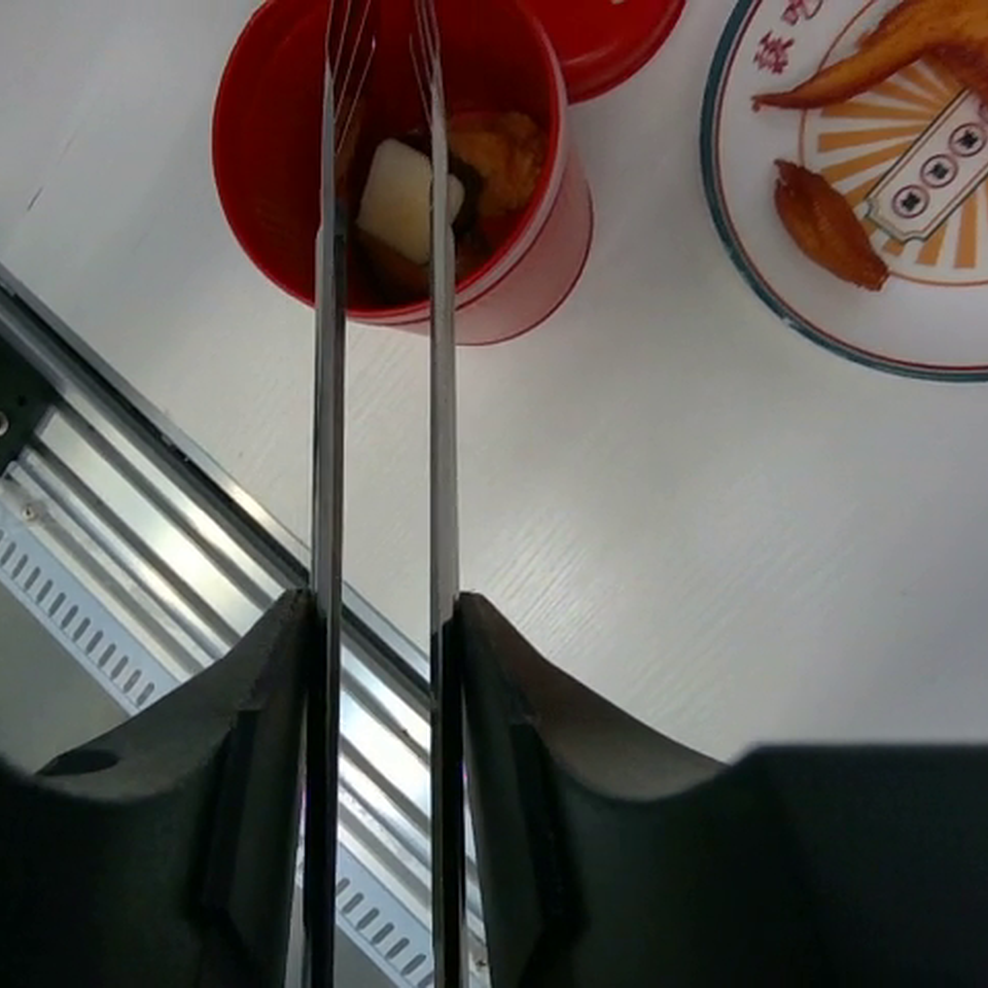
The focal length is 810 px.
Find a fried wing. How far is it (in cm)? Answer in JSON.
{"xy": [822, 225], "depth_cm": 31.0}
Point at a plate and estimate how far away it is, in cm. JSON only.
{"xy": [941, 180], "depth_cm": 31.3}
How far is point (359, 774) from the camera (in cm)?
43.2
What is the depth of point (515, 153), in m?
0.328
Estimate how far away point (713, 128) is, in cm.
32.0
